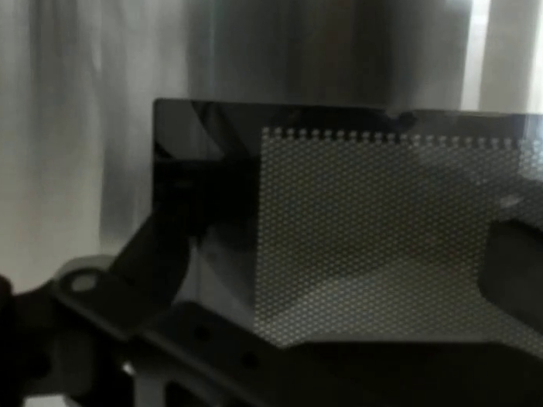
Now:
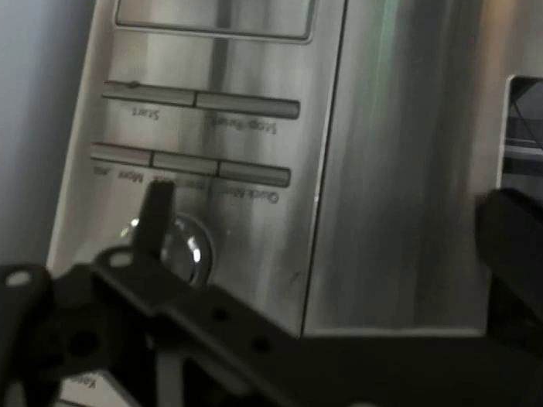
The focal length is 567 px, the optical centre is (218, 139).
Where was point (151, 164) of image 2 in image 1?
out of view
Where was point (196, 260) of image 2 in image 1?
out of view
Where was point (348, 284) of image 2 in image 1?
hidden
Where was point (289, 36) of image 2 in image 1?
out of view
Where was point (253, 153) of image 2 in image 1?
out of view
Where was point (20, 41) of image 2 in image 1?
out of view
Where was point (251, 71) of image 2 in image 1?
out of view
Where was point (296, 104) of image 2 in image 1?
out of view
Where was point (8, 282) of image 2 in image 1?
on the gripper
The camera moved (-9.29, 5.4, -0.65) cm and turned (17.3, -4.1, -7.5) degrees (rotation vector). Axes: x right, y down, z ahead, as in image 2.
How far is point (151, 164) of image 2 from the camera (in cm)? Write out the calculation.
Match in image 1: out of view, so can't triangulate
Depth by eye ≈ 19.2 cm
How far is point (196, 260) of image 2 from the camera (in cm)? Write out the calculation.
Match in image 1: out of view, so can't triangulate
Depth by eye ≈ 17.4 cm
